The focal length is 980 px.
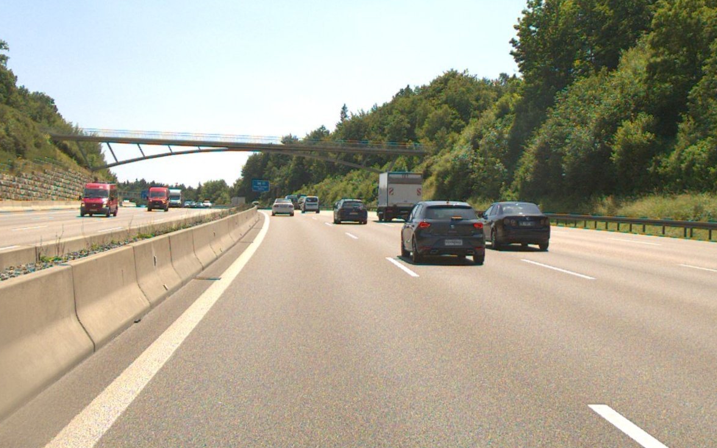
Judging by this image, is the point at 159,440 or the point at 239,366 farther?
the point at 239,366

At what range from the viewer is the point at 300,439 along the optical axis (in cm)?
638

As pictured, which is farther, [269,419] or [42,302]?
[42,302]

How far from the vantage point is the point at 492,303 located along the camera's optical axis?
14.6 meters

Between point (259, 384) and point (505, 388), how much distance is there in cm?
199

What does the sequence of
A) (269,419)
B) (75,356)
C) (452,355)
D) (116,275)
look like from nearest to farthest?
(269,419) → (75,356) → (452,355) → (116,275)

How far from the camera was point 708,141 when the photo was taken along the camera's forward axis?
2253 inches

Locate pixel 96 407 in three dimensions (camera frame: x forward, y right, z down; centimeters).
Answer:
(712, -190, 126)

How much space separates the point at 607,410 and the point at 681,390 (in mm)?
1206

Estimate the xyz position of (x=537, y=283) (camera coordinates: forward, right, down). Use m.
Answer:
(18.34, 3.30, 1.04)

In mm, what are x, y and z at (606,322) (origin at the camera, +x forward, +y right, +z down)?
(12452, 3107, 1170)

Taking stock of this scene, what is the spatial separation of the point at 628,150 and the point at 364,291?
54315 mm

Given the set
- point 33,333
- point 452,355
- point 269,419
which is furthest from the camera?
point 452,355

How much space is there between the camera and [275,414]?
23.0 feet

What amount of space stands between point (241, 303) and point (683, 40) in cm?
6099

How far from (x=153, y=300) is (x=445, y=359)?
5.11m

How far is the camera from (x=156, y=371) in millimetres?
8623

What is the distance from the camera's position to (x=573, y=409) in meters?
7.35

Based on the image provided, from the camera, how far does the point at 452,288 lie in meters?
16.8

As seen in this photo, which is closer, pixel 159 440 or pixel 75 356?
pixel 159 440

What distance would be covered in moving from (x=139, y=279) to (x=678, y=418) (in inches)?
307

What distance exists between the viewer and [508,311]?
535 inches

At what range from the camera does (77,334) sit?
9.04m
